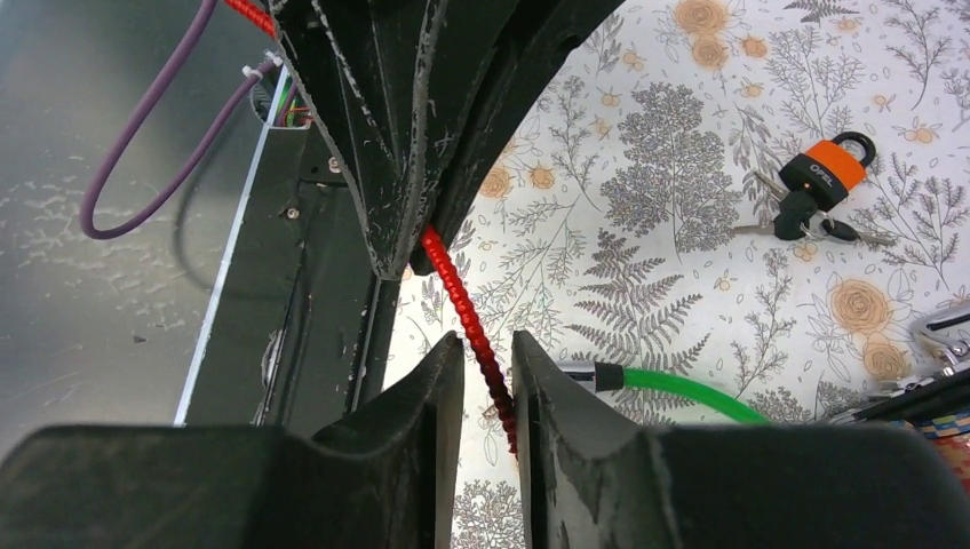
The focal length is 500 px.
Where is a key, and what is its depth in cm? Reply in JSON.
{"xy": [836, 228], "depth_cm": 35.5}
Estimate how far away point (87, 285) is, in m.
0.41
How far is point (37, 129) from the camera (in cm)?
46.3
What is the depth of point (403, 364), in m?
0.36
